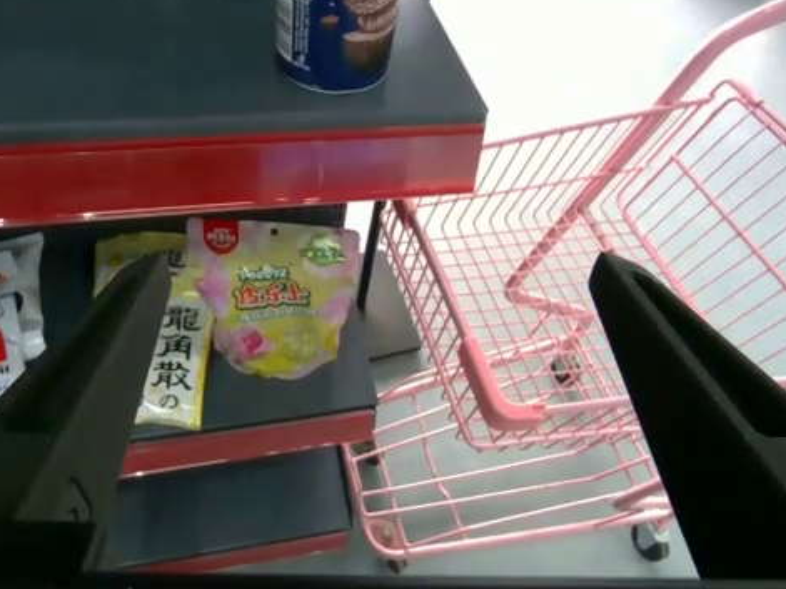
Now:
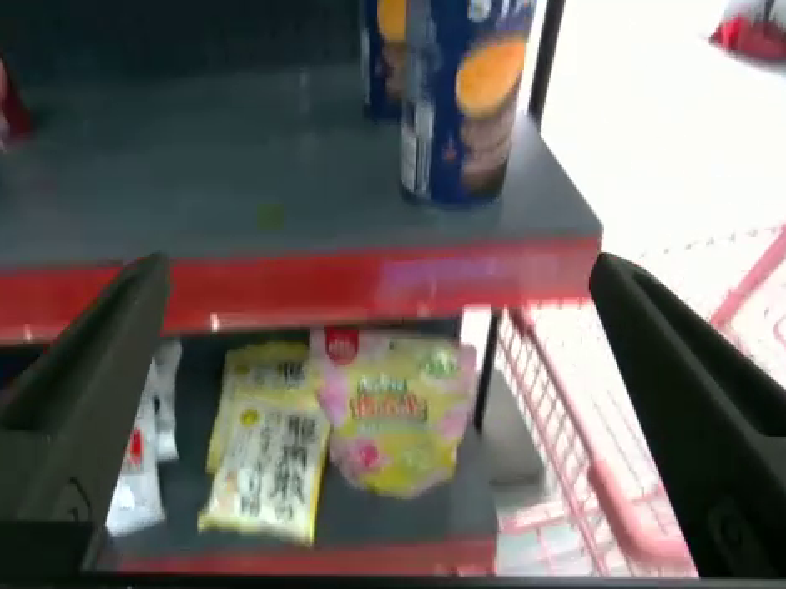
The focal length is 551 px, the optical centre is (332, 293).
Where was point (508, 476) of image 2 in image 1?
[386, 351]
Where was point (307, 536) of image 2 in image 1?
[194, 420]
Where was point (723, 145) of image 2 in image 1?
[597, 30]
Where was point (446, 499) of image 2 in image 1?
[329, 378]
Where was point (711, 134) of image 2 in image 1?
[588, 17]
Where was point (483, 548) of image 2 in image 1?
[364, 419]
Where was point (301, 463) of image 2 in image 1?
[184, 352]
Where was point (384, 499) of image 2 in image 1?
[269, 381]
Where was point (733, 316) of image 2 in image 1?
[592, 200]
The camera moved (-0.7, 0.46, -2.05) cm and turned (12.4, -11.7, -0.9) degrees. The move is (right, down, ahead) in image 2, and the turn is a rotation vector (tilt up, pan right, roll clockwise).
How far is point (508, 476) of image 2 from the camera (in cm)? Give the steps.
Match in image 1: (386, 351)
Lens distortion: small
Corrected for the turn = (386, 351) rotated by (-12.4, 11.7, 0.9) degrees = (508, 484)
Parallax in y = 484 - 476 = 8 px, too small to triangulate
Estimated depth ≈ 119.0 cm
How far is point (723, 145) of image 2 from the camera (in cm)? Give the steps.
Match in image 1: (597, 30)
Lens distortion: small
Corrected for the turn = (597, 30) rotated by (-12.4, 11.7, 0.9) degrees = (727, 147)
Parallax in x = 727 - 723 = 4 px, too small to triangulate
Estimated depth ≈ 220.9 cm
